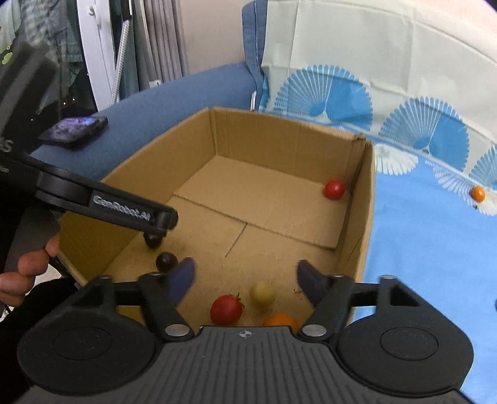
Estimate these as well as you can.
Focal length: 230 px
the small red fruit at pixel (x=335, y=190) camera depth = 34.2 centimetres.
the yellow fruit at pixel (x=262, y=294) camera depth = 22.8 centimetres.
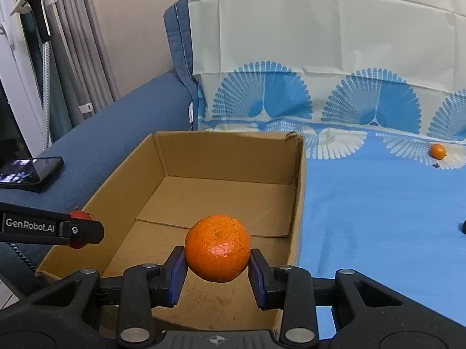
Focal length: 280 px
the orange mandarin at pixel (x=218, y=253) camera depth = 13.1 centimetres.
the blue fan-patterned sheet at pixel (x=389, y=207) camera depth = 44.2 centimetres.
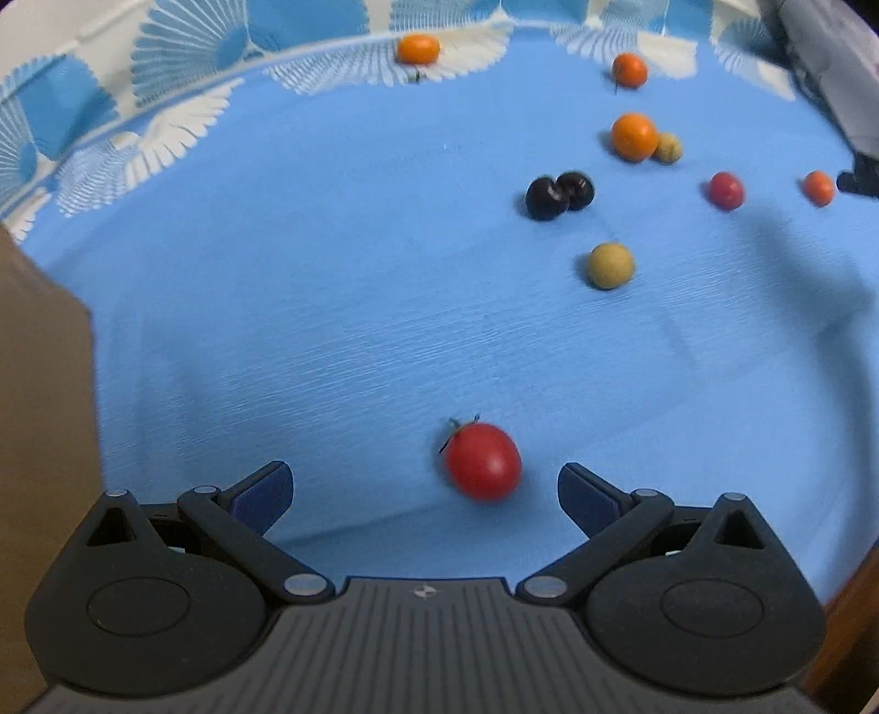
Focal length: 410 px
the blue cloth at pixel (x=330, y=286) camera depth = 22.2 centimetres.
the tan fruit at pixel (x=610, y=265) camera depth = 20.6 centimetres.
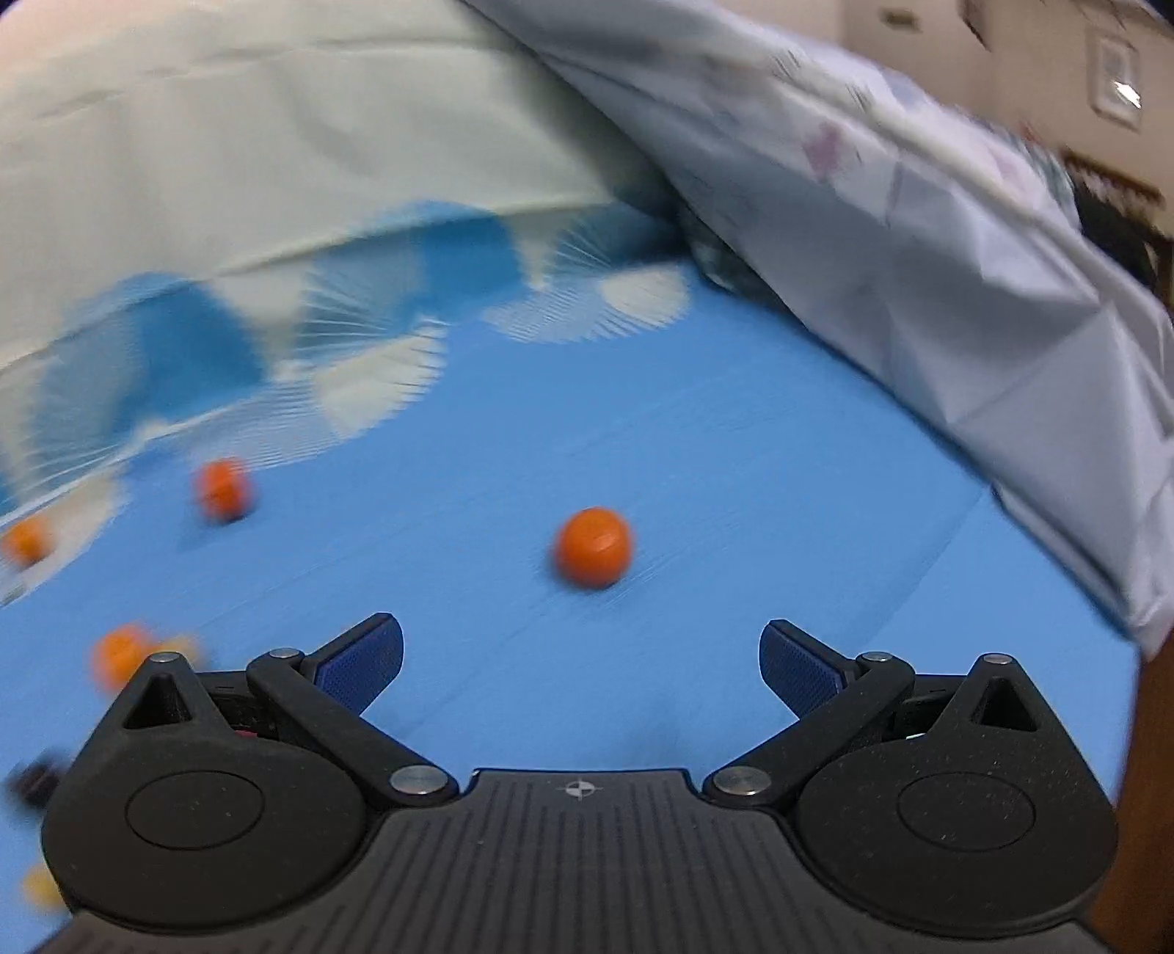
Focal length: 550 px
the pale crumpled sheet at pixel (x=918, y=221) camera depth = 34.0 centimetres.
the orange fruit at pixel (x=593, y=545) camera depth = 25.5 centimetres.
